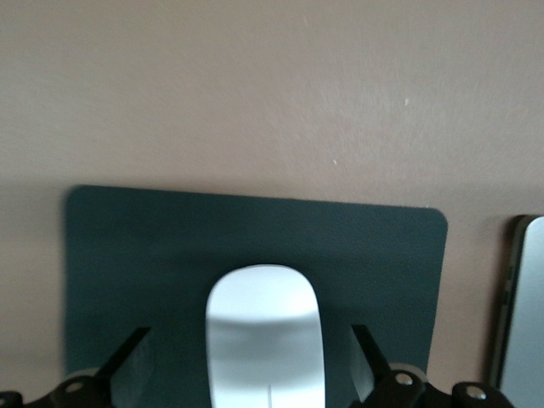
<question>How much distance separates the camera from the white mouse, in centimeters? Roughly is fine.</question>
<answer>roughly 17 centimetres</answer>
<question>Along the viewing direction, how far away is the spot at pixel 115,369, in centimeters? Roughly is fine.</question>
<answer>roughly 12 centimetres</answer>
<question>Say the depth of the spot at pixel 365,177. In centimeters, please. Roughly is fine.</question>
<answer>roughly 18 centimetres</answer>
